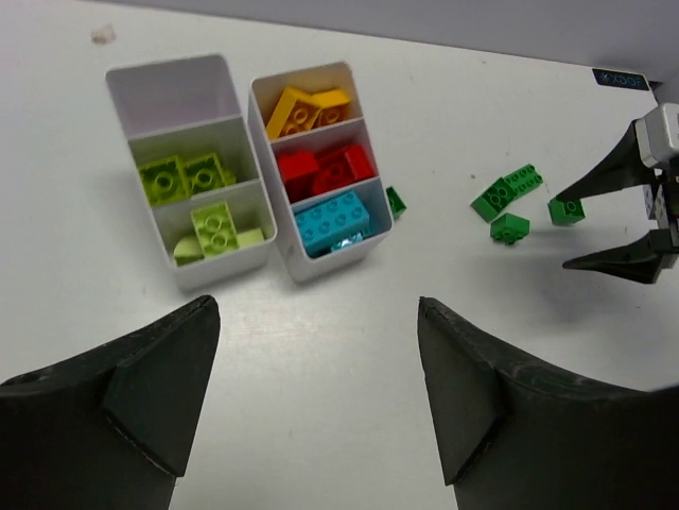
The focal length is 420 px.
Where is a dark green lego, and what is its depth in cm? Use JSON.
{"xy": [567, 213], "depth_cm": 52.9}
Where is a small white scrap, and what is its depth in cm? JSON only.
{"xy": [102, 36], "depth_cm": 46.9}
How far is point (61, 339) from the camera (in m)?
0.36
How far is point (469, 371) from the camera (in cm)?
9.2
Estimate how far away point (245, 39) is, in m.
0.52
